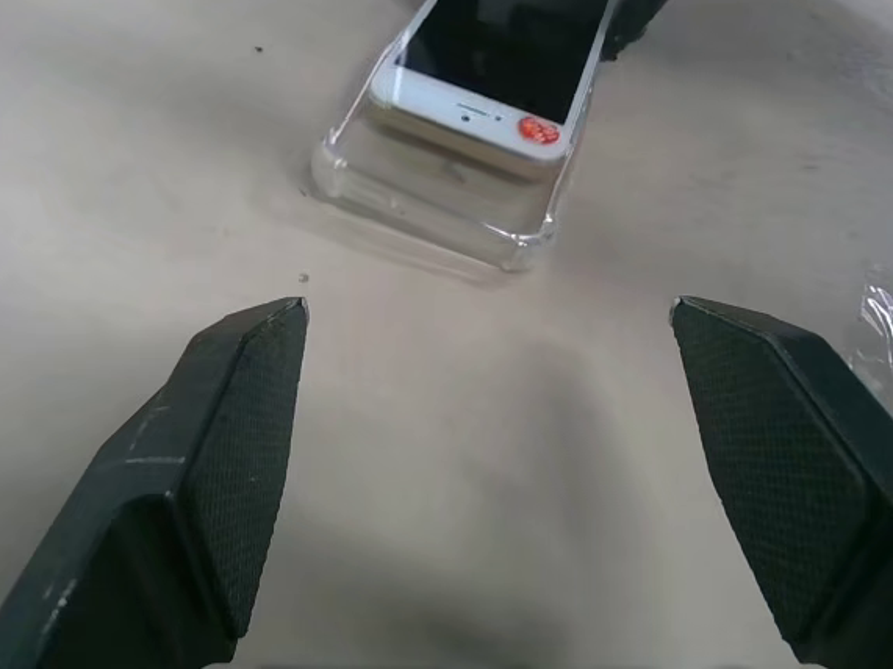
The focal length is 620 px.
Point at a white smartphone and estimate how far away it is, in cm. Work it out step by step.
Pixel: (493, 63)
Opposite edges: (426, 4), (595, 66)
Apparent size = sqrt((595 - 426)**2 + (66 - 4)**2) = 180 px
Real size ~ 5.0 cm
Depth = focal length * real size / apparent size = 620 * 5.0 / 180 = 17.2 cm
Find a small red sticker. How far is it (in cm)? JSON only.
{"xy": [535, 130], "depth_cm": 15.1}
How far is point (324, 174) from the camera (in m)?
0.14
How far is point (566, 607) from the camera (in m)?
0.10
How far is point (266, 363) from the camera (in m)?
0.08
